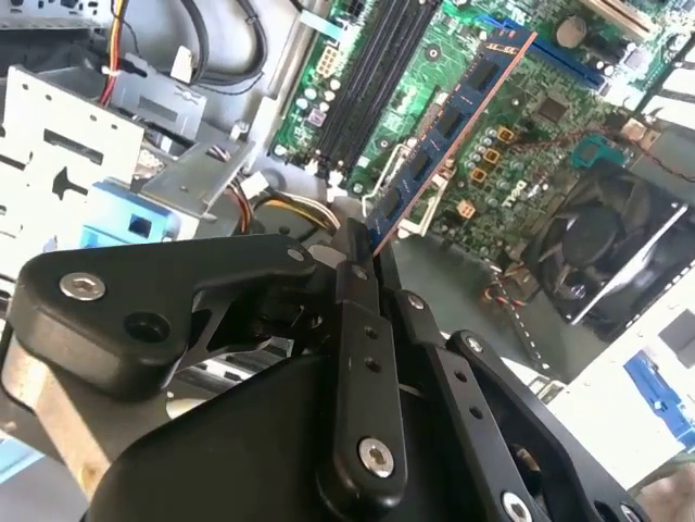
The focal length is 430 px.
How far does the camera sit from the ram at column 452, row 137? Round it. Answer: 13 centimeters
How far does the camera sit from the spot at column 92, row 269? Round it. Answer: 7 centimeters
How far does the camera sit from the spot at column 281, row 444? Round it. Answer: 7 centimeters
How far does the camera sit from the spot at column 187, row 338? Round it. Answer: 7 centimeters
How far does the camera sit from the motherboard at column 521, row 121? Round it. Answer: 34 centimeters
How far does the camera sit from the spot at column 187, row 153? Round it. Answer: 28 centimeters
